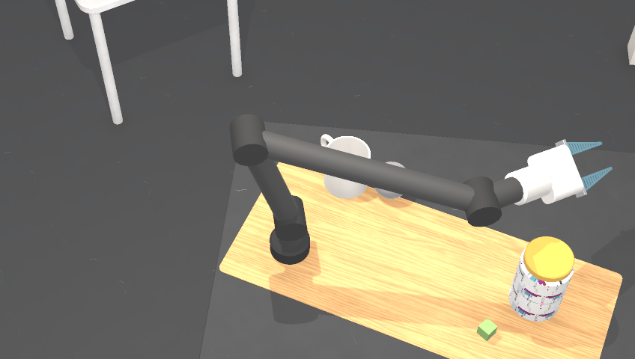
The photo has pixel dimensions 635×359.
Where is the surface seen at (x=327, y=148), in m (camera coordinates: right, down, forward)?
(0.015, -0.046, 1.538)

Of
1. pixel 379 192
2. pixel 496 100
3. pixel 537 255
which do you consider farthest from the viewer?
pixel 496 100

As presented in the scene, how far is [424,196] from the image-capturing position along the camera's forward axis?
1.545 m

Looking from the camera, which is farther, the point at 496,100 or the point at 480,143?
the point at 496,100

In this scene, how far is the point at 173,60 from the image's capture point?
121.06 inches

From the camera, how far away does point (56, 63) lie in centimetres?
306.3

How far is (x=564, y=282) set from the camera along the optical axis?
1.619m

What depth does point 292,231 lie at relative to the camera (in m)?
1.697

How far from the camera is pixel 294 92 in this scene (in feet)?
9.866

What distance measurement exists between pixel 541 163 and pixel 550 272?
17.2 centimetres

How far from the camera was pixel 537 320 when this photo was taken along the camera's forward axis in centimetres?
170.3

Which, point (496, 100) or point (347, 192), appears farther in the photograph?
point (496, 100)

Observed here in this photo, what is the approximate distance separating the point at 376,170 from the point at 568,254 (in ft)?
1.146

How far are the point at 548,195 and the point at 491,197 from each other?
0.132m

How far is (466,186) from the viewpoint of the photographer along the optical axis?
1.553m

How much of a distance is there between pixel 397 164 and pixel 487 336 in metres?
0.347

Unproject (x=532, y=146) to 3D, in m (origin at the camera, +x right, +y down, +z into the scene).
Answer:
(0.404, -0.063, 1.938)
